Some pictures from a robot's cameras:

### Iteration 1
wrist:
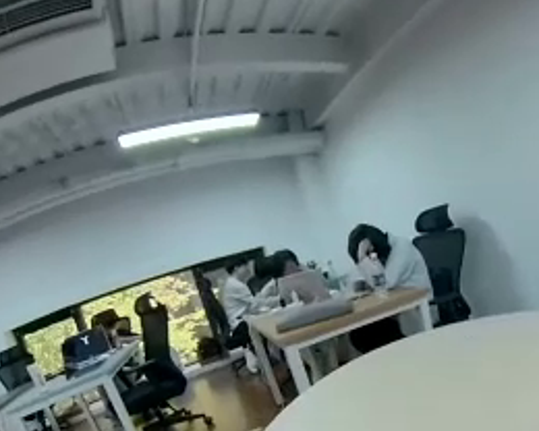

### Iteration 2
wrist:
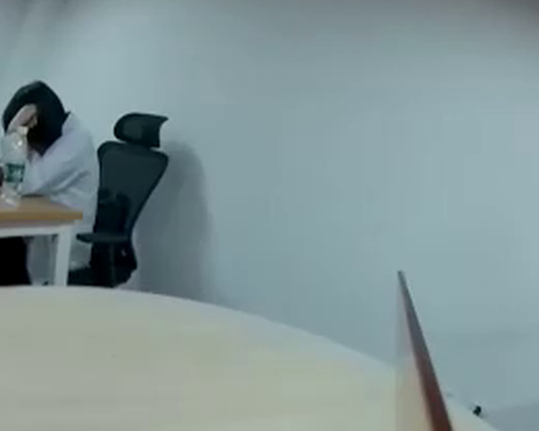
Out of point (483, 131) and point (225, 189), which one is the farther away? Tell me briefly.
Of point (483, 131) and point (225, 189), the more distant from the viewpoint is point (225, 189).
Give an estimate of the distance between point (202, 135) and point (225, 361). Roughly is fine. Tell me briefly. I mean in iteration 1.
As the crow flies, point (202, 135) to point (225, 361) is 2.6 meters.
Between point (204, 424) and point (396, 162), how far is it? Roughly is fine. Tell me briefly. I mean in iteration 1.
The segment joining point (396, 162) and point (204, 424) has a length of 2.6 meters.
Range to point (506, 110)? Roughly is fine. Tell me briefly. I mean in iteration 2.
The range from the camera to point (506, 110) is 1.1 meters.
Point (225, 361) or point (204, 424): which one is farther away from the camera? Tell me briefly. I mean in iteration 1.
Between point (225, 361) and point (204, 424), the one lying at greater depth is point (225, 361).
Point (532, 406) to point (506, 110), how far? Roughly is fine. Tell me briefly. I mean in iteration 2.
Point (532, 406) and point (506, 110) sit about 1.4 meters from each other.
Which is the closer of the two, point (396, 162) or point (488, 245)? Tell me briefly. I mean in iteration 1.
Checking point (396, 162) against point (488, 245), the one with less depth is point (488, 245).
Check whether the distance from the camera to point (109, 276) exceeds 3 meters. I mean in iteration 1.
Yes.
